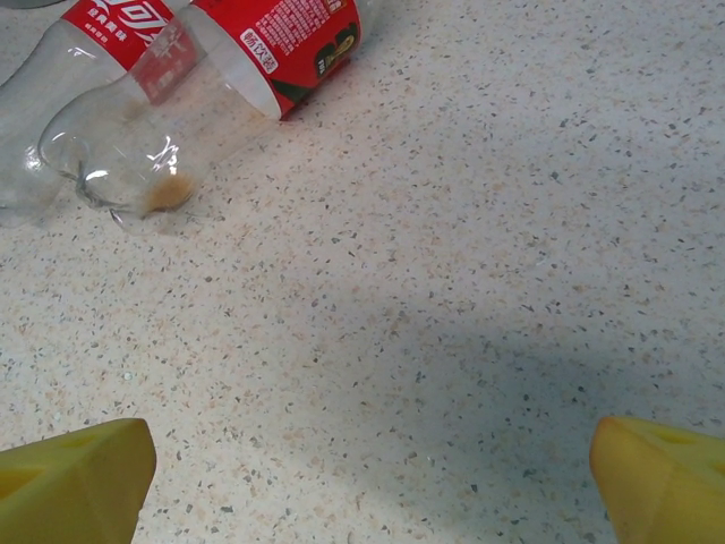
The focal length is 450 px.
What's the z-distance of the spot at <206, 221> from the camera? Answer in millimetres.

249

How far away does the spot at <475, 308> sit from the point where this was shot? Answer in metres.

0.195

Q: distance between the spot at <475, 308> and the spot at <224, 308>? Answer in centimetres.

12.3

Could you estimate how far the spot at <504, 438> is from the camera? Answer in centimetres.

17.2

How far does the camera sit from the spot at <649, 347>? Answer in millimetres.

173

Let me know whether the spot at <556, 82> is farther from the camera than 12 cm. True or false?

true

